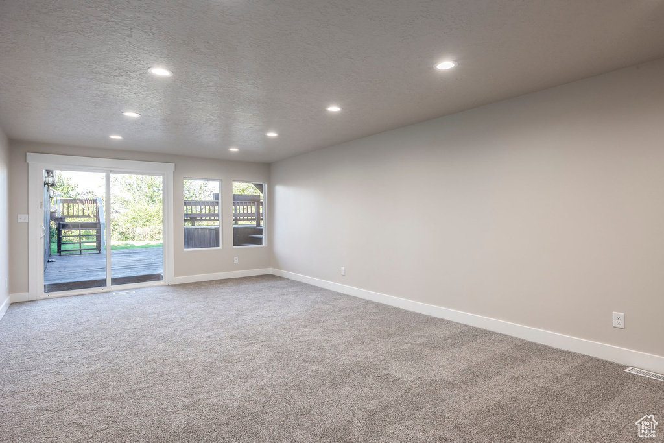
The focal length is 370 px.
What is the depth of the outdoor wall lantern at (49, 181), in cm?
564.8
